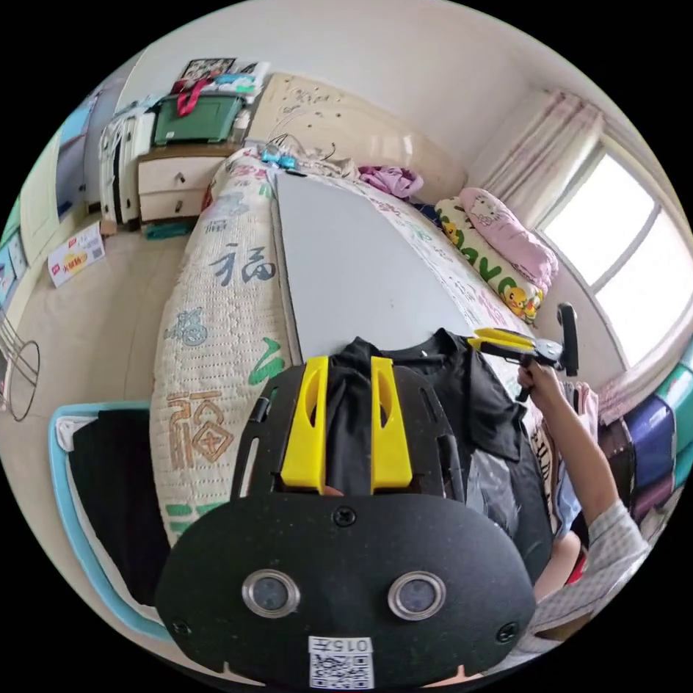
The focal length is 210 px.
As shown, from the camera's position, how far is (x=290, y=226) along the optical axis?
0.440m

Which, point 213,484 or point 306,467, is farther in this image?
point 213,484

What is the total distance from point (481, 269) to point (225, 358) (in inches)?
58.03

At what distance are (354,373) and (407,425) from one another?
0.171 metres

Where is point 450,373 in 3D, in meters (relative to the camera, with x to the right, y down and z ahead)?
(0.199, 0.050, 0.362)

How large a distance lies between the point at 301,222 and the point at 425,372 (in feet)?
1.536

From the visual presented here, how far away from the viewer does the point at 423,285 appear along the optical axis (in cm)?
54.3

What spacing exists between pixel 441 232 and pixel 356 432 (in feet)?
5.296

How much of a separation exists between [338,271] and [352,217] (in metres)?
0.384

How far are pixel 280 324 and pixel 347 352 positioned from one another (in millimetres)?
113

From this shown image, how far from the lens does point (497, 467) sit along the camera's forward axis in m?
0.286

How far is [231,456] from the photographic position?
17.9 centimetres

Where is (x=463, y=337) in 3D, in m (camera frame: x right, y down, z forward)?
(0.284, -0.024, 0.452)

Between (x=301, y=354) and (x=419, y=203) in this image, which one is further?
(x=419, y=203)

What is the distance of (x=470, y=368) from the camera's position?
1.284 feet

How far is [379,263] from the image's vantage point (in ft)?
1.648

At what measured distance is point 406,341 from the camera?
36.6 cm

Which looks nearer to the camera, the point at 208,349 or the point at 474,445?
the point at 208,349

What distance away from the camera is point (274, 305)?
31.6 centimetres

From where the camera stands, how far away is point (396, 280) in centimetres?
48.8

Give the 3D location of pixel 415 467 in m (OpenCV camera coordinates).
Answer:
(0.024, 0.041, 0.061)

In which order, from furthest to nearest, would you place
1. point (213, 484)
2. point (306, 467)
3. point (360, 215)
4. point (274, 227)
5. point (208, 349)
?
point (360, 215) → point (274, 227) → point (208, 349) → point (213, 484) → point (306, 467)

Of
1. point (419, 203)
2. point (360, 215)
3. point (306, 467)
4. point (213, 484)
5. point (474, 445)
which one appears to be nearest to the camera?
point (306, 467)
